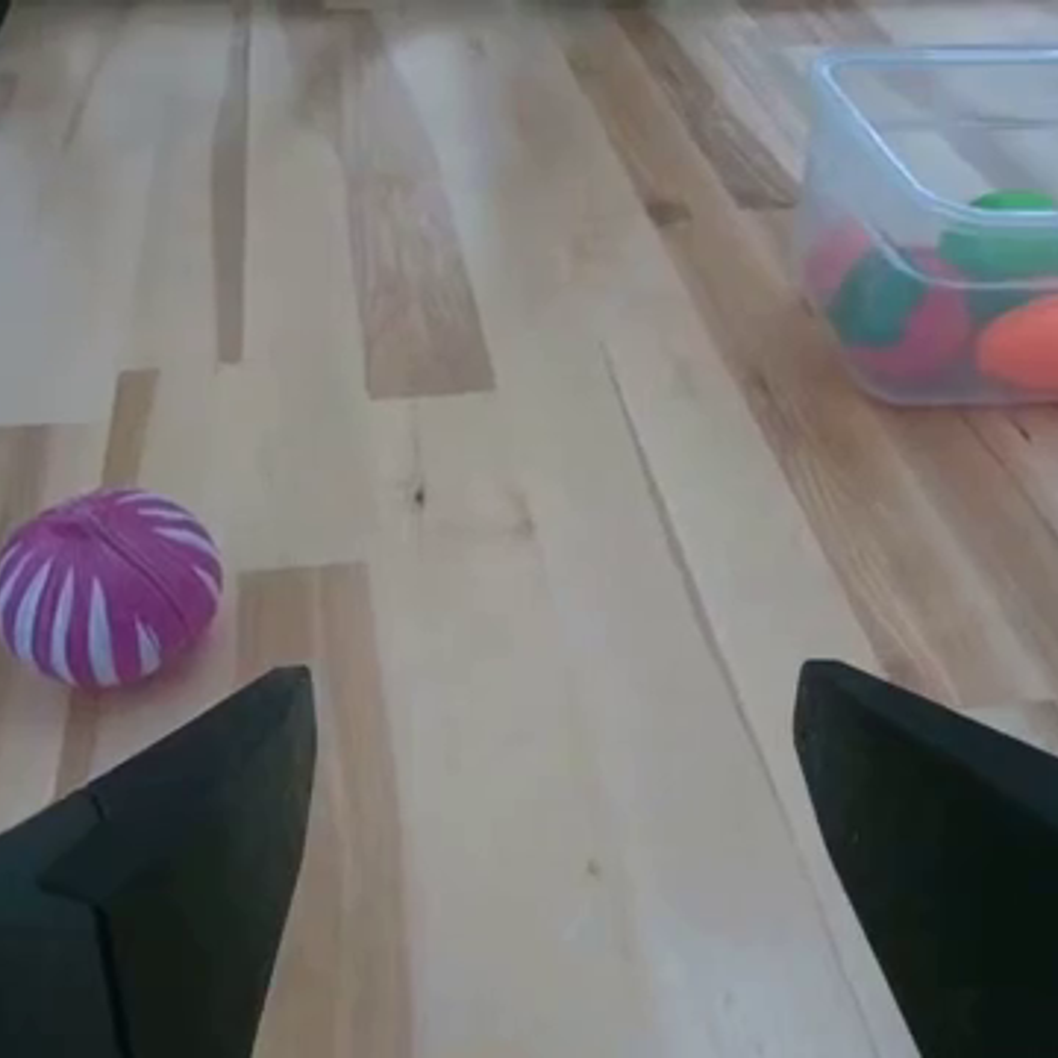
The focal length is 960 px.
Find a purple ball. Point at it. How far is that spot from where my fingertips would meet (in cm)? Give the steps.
Where the fingertips would meet: at (560, 700), depth ≈ 10.9 cm
Purple ball: at (107, 571), depth ≈ 22.9 cm
Forward = object depth - fingertip depth = 22.9 - 10.9 = 12.0 cm
Right of the fingertips ≈ -9.7 cm
Down from the fingertips ≈ -1.0 cm
Total distance = √(forward² + right² + down²) = √(12.0² + (-9.7)² + (-1.0)²) = 15.5 cm
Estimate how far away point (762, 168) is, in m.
0.461
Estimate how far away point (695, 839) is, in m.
0.231
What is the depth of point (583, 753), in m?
0.245
